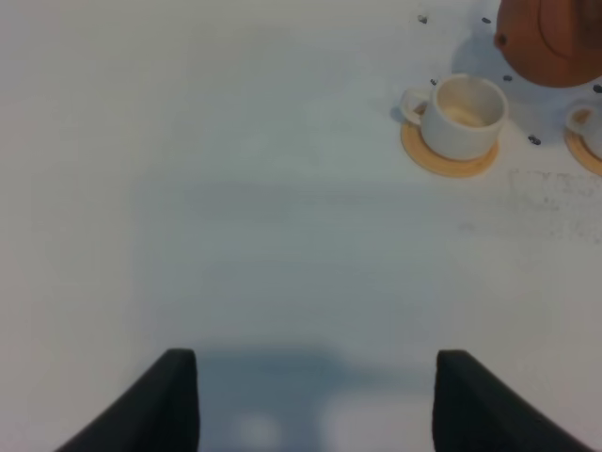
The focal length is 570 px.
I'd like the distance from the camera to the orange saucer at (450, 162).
418 mm
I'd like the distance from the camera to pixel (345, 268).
368 mm
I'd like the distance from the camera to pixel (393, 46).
498 mm
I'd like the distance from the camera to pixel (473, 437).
100 mm
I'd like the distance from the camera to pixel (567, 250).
389 mm
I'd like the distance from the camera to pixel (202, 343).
333 mm
